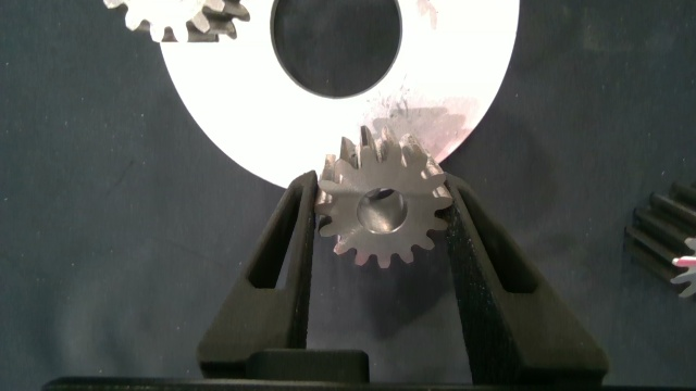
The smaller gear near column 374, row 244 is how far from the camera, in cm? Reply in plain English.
The camera is separated from the smaller gear near column 374, row 244 by 11.4 centimetres.
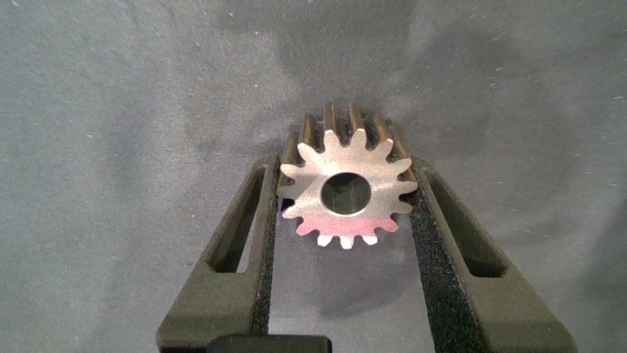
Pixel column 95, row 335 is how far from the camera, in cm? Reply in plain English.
The camera is separated from pixel column 95, row 335 by 18.5 centimetres.
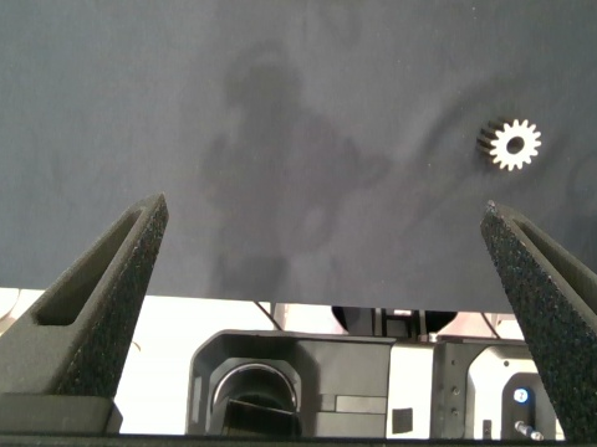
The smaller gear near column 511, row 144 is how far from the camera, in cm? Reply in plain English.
The camera is separated from the smaller gear near column 511, row 144 by 34.5 centimetres.
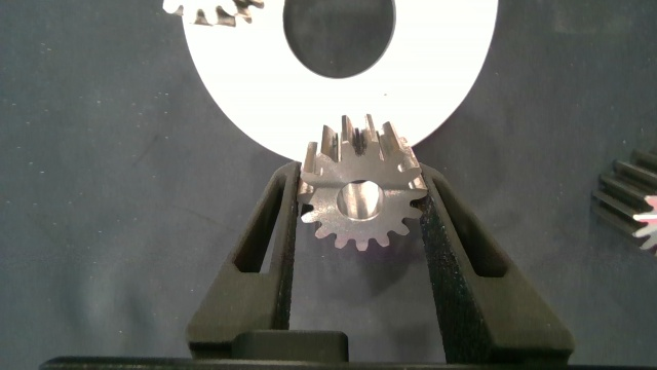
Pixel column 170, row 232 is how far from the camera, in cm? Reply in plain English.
The camera is separated from pixel column 170, row 232 by 19.9 centimetres.
